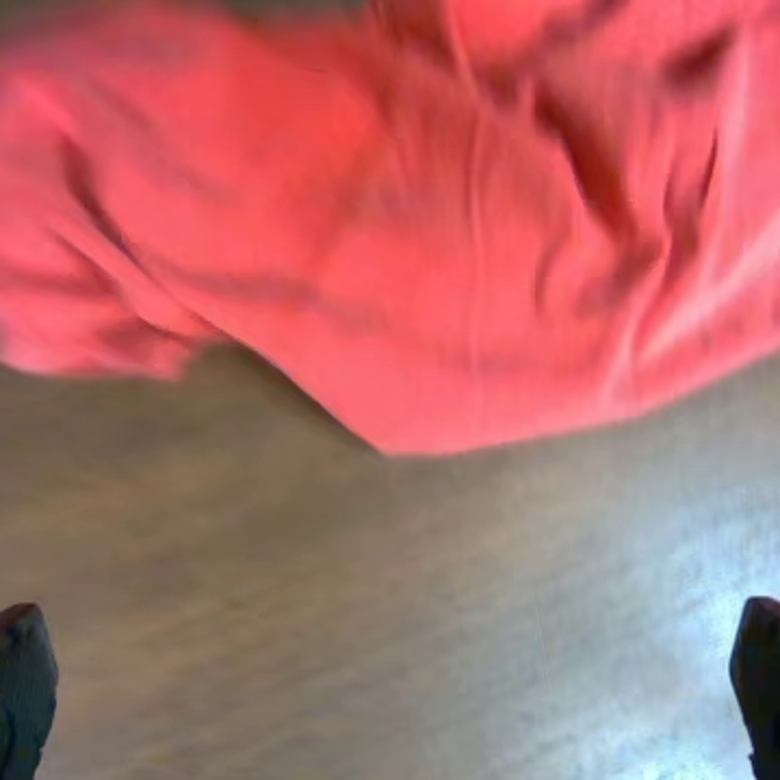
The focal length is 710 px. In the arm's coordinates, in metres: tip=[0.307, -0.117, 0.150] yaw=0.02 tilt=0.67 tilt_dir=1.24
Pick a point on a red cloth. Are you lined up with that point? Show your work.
Red cloth: at (514, 206)
Spot straight below the gripper: (272, 560)
Error right in the image ~ 0.090 m
Error up in the image ~ 0.137 m
Image right, in the arm's axes = (cos(yaw), sin(yaw)) = (cos(0.02), sin(0.02)) = (1.000, 0.020)
Image up, in the arm's axes = (-sin(yaw), cos(yaw)) = (-0.020, 1.000)
Move = error right * image right + error up * image up = 0.090 * (1.000, 0.020) + 0.137 * (-0.020, 1.000) = (0.087, 0.139) m
Goal = tip + move = (0.307, -0.117) + (0.087, 0.139) = (0.394, 0.022) m
Length of the move = sqrt(0.087**2 + 0.139**2) = 0.164 m
Lined up (within 0.02 m)? 0.164 >= 0.02, so no
